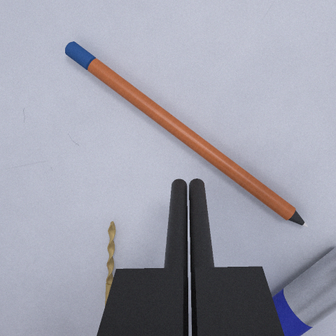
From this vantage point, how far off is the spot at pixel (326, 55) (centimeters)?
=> 14.8
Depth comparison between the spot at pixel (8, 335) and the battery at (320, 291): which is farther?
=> spot at pixel (8, 335)
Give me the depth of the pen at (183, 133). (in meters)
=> 0.166
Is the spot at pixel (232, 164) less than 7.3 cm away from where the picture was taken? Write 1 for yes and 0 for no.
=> 0
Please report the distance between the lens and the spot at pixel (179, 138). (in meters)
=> 0.167
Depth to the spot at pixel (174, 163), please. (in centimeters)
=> 17.9
